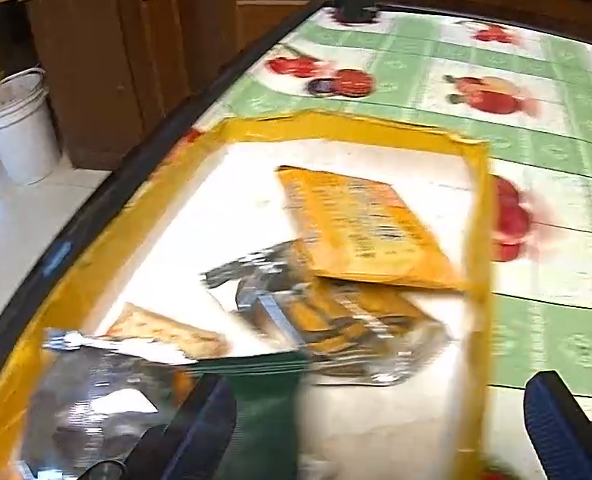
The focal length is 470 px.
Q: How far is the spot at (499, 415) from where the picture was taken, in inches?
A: 7.2 in
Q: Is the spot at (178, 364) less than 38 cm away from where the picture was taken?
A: yes
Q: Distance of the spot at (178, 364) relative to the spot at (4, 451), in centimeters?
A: 9.6 cm
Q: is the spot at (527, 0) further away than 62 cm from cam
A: yes
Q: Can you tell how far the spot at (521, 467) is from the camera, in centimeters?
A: 16.4 cm
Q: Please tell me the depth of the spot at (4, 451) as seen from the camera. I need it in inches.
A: 6.4 in
